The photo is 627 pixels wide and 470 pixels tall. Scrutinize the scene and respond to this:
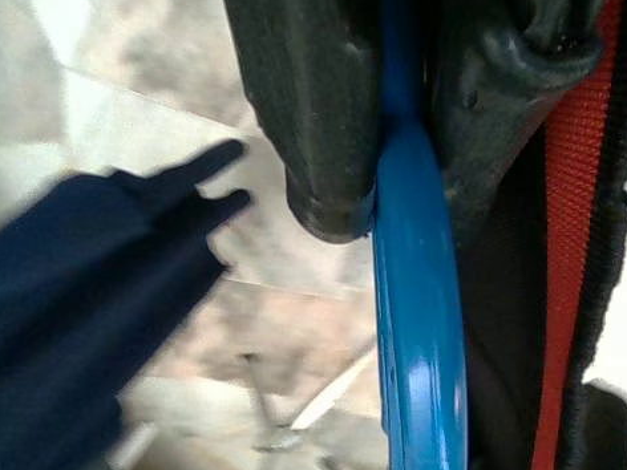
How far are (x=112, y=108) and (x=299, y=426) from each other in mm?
698

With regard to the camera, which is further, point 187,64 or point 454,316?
point 187,64

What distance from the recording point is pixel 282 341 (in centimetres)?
118.5

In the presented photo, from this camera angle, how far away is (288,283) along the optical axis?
1.106 metres

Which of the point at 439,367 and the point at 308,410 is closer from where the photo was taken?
the point at 439,367

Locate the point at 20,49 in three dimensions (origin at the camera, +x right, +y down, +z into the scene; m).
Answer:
(-0.558, -0.353, 1.076)

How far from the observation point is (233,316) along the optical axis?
120.1cm

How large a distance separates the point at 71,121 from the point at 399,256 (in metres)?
1.177

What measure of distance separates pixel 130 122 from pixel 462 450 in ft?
3.576

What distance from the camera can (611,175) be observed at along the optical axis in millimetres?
73

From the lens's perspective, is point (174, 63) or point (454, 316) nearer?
point (454, 316)

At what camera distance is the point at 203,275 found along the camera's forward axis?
909mm

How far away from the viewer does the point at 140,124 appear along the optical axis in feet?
3.476

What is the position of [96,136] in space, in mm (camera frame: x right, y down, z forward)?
(-432, -197, 1105)

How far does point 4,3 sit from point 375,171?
120.5cm

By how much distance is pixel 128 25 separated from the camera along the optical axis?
982 mm

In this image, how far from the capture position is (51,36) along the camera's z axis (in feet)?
3.416

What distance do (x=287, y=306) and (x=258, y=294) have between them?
0.068 metres

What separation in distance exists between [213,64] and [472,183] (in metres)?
0.954

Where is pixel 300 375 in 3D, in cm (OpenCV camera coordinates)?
(-2.8, 32.2, 121.0)

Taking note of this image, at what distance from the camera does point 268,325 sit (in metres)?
1.175
